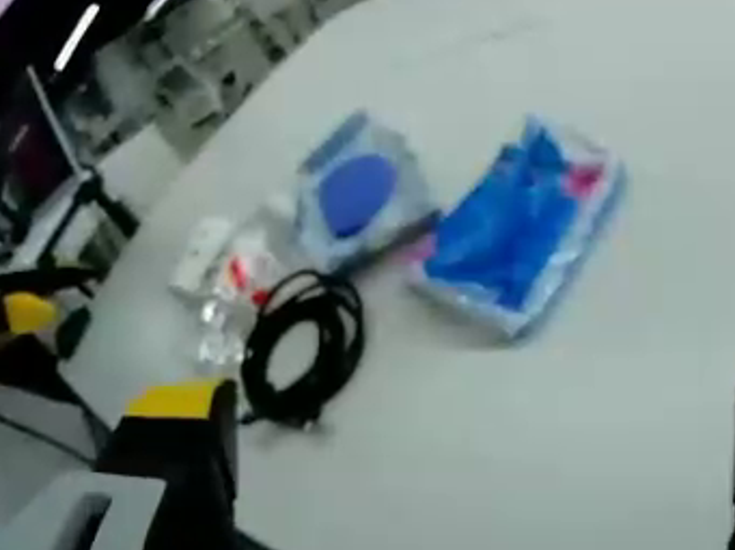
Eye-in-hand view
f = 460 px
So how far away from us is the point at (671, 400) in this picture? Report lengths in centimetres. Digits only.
16.2
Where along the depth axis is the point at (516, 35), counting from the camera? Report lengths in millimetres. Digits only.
464
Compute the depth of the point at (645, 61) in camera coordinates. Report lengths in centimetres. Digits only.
30.1
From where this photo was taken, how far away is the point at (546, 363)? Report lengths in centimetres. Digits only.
21.2
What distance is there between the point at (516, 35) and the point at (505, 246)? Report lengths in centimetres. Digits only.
35.3
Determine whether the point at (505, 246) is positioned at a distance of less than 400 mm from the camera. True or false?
true
